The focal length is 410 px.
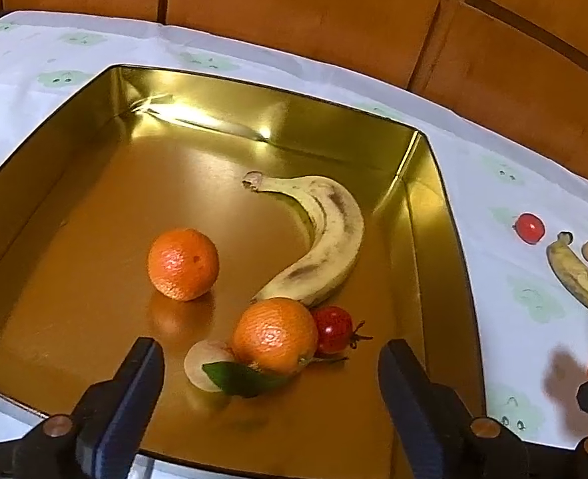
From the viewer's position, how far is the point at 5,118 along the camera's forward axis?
1.004ft

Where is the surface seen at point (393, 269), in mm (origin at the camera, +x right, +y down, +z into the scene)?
(70, 21, 283)

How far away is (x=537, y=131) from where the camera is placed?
505 millimetres

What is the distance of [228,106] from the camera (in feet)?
1.080

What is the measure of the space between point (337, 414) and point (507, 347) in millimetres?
148

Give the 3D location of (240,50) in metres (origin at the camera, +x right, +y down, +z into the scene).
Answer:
(-0.066, -0.243, 0.484)

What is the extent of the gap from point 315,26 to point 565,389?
50.1 cm

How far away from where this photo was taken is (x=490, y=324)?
0.905ft

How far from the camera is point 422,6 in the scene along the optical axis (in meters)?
0.439

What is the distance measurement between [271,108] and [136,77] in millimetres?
120

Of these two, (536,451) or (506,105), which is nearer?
(536,451)

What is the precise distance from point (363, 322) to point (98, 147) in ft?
0.794

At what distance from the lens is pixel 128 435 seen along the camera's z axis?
0.079m

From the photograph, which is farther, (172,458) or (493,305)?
(493,305)

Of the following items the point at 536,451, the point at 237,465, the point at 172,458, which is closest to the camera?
the point at 536,451

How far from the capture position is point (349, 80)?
48.7 cm

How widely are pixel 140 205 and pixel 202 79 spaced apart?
4.84 inches

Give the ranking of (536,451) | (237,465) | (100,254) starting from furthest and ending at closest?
(100,254)
(237,465)
(536,451)

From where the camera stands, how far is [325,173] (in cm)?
33.6

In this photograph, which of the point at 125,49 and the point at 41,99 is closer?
the point at 41,99

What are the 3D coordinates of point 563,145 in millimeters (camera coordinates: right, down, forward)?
(407, -138, 504)

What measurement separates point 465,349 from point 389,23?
0.434 metres

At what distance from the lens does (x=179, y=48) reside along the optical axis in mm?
449
